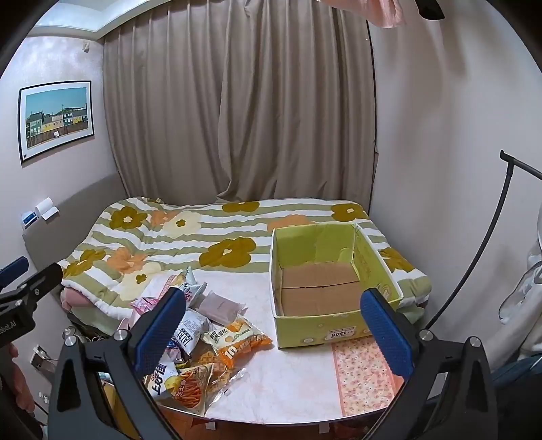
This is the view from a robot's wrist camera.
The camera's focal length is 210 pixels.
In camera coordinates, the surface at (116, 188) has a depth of 136 cm.
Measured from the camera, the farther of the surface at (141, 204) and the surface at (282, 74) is the surface at (141, 204).
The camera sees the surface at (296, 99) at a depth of 129 cm.
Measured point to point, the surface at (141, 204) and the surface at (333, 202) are 144 cm apart.
